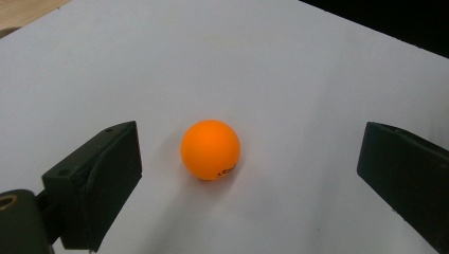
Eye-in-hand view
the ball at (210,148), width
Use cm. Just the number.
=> 3.8
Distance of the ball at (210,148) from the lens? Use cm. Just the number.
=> 13.9
